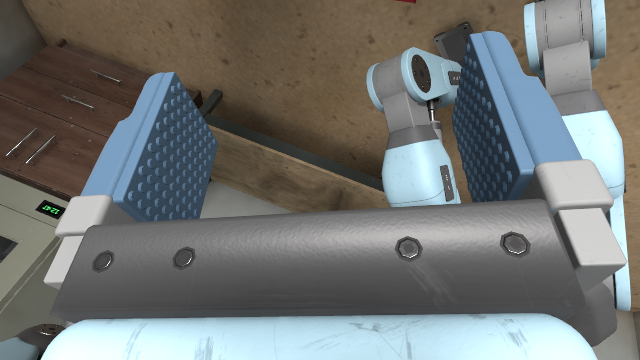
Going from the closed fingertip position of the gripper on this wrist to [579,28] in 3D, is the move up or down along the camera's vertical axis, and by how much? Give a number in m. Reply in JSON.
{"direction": "up", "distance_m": 0.229}

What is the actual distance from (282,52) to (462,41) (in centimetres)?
73.1

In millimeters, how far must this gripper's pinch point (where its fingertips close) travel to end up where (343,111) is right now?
1581

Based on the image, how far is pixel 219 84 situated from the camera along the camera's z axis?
1.828 meters

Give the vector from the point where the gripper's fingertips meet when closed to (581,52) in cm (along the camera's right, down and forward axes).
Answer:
(45.5, -19.2, 48.4)

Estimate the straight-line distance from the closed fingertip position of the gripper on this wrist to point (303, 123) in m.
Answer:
1.741

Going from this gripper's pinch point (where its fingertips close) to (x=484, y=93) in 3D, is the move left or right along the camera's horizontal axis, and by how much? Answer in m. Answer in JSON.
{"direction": "right", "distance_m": 0.044}

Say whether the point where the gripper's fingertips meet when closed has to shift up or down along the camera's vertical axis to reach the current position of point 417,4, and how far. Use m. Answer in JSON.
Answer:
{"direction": "up", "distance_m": 0.554}

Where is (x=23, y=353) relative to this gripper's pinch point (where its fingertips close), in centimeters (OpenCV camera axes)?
(-41.6, 27.3, 36.4)

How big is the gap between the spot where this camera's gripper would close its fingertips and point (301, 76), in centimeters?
153.2

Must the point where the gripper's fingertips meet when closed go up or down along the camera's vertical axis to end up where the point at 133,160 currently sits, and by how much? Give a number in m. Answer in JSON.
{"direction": "down", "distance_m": 0.025}

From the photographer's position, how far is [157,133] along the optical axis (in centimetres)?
10.7

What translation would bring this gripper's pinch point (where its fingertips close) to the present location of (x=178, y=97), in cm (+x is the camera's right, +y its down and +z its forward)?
(-4.9, 0.2, -0.8)

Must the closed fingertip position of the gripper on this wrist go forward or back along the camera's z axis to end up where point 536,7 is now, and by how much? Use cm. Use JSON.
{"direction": "forward", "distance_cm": 51.7}

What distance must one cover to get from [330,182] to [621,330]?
6.660 feet

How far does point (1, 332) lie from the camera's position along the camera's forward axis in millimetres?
1329

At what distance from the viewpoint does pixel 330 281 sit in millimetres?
62

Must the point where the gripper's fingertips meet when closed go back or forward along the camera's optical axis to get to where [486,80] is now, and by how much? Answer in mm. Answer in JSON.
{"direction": "back", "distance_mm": 35}

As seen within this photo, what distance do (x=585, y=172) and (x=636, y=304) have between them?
286.7 centimetres

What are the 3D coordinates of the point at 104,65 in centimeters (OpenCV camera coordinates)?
(-115.7, -61.5, 188.6)
